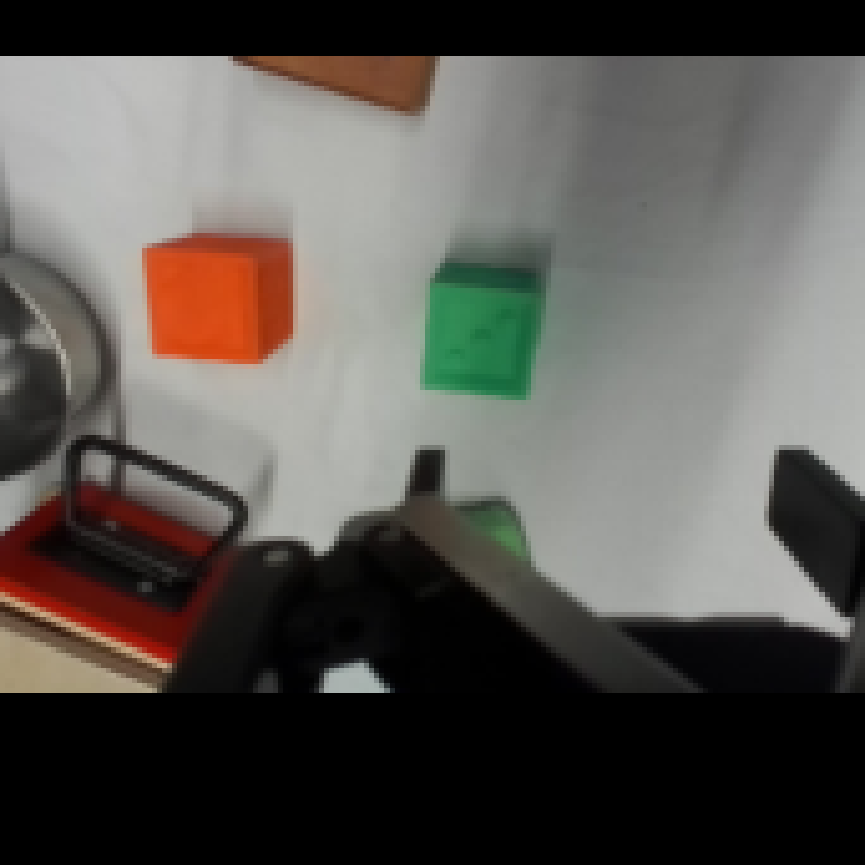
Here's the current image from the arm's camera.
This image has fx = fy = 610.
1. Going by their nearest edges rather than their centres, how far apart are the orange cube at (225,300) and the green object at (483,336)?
8.0 centimeters.
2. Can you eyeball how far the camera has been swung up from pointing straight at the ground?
25 degrees.
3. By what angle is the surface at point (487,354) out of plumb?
88 degrees.
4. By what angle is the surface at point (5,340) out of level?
1 degree.
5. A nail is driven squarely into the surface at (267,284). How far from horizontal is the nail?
4 degrees.
